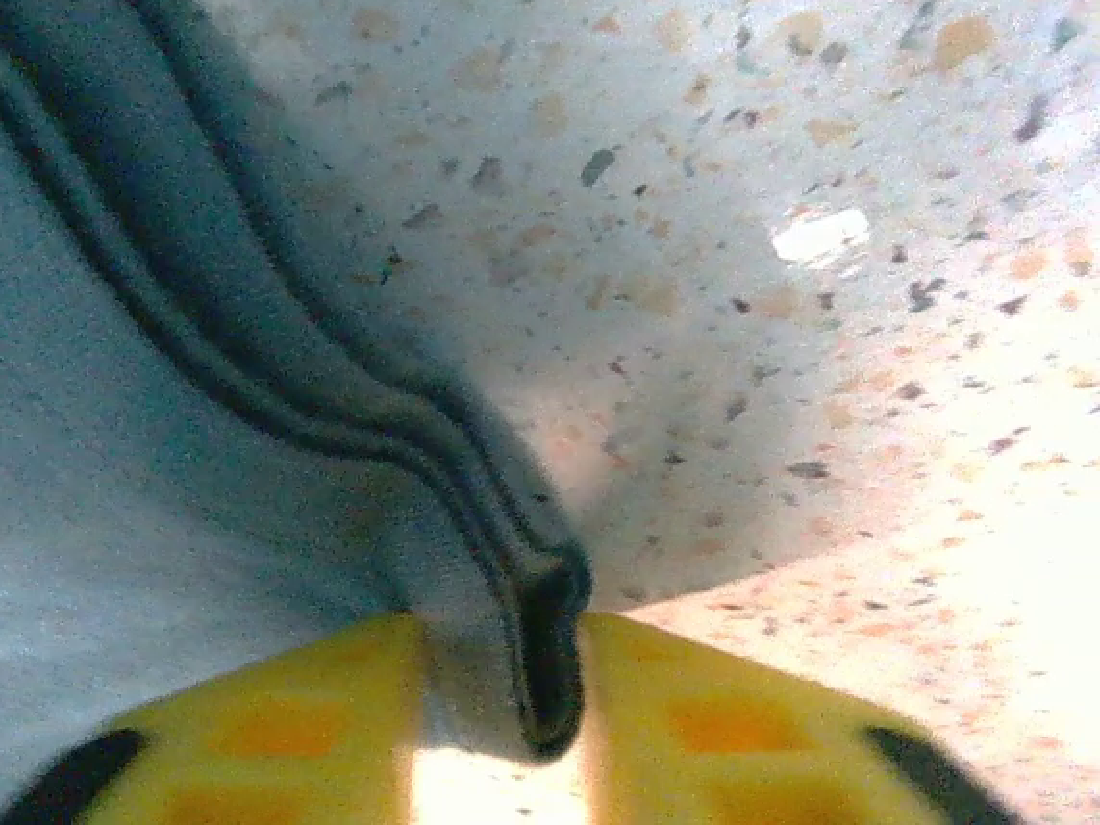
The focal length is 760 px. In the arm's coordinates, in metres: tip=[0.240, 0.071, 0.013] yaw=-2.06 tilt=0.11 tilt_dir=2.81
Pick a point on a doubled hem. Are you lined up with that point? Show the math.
Doubled hem: pixel (533, 614)
Going straight down, the gripper lands at: (498, 650)
Offset right in the image ≈ 0.004 m
Offset up in the image ≈ 0.008 m
Image right, in the arm's axes = (cos(yaw), sin(yaw)) = (cos(-2.06), sin(-2.06)) = (-0.470, -0.883)
Image up, in the arm's axes = (-sin(yaw), cos(yaw)) = (0.883, -0.470)
Move = offset right × image right + offset up × image up = 0.004 × (-0.470, -0.883) + 0.008 × (0.883, -0.470) = (0.005, -0.007) m
Target = tip + move = (0.240, 0.071) + (0.005, -0.007) = (0.245, 0.064) m
Length of the move = √(0.005² + (-0.007)²) = 0.009 m
Lined up (within 0.02 m)? 0.009 < 0.02, so yes
